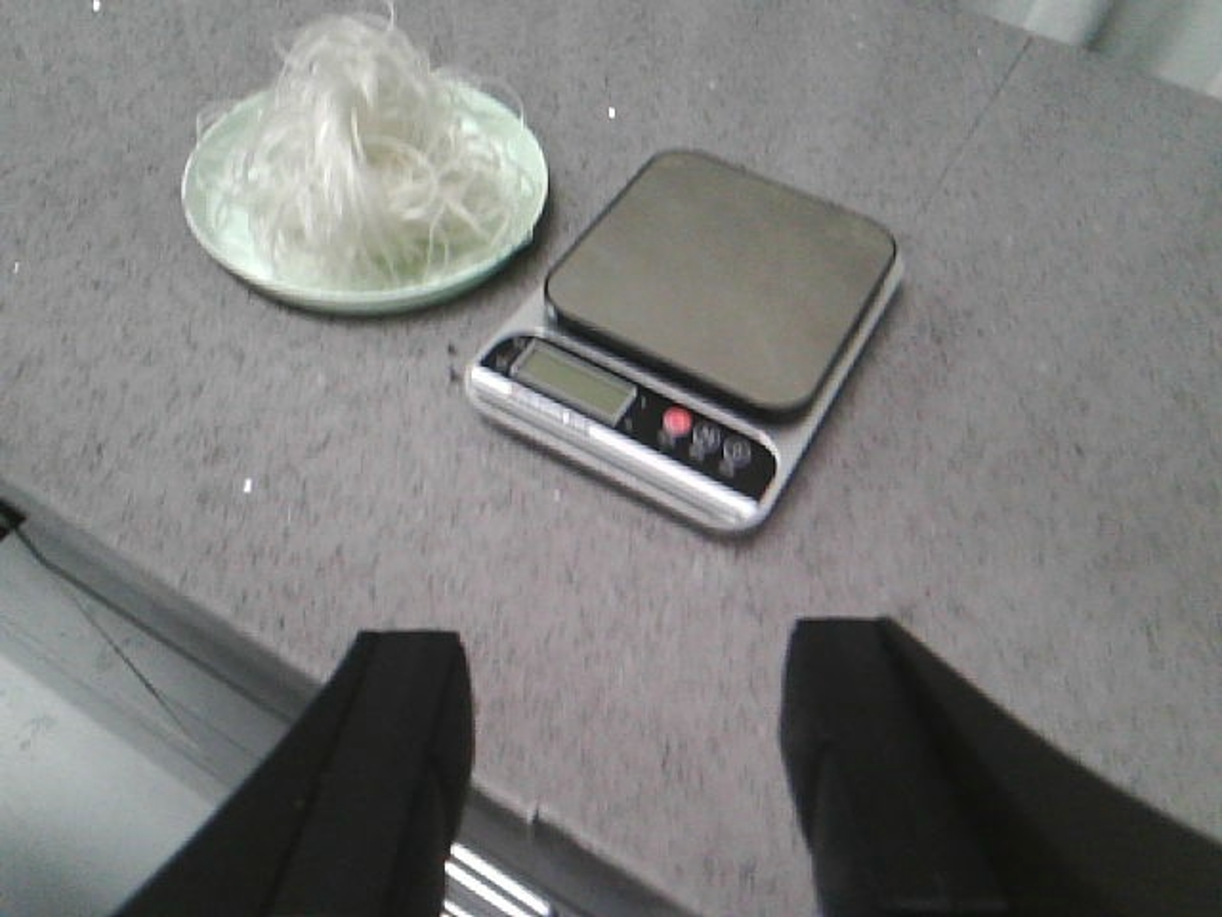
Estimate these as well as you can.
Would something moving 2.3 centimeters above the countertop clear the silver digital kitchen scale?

no

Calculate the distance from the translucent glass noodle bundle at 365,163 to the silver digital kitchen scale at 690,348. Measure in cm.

approx. 17.1 centimeters

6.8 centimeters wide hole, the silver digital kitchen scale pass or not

no

